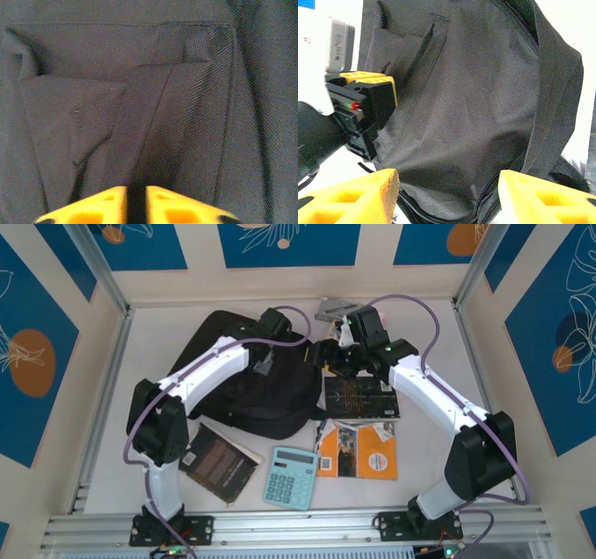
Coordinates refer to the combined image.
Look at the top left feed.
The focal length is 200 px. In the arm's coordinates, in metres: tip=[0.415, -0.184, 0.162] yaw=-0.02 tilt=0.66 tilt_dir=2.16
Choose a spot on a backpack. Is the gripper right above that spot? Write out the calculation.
Backpack: pixel (122, 100)
Spot straight below the gripper: (137, 195)
Error right in the picture: about -0.009 m
Error up in the picture: about 0.045 m
Picture right, in the arm's axes = (cos(yaw), sin(yaw)) = (cos(-0.02), sin(-0.02)) = (1.000, -0.020)
Picture up, in the arm's axes = (-sin(yaw), cos(yaw)) = (0.020, 1.000)
Move = error right * picture right + error up * picture up = -0.009 * (1.000, -0.020) + 0.045 * (0.020, 1.000) = (-0.008, 0.045) m
Target = tip + move = (0.415, -0.184) + (-0.008, 0.045) = (0.407, -0.139) m
Length of the move = sqrt((-0.008)^2 + 0.045^2) = 0.046 m
Lined up (within 0.02 m)? 0.046 >= 0.02, so no
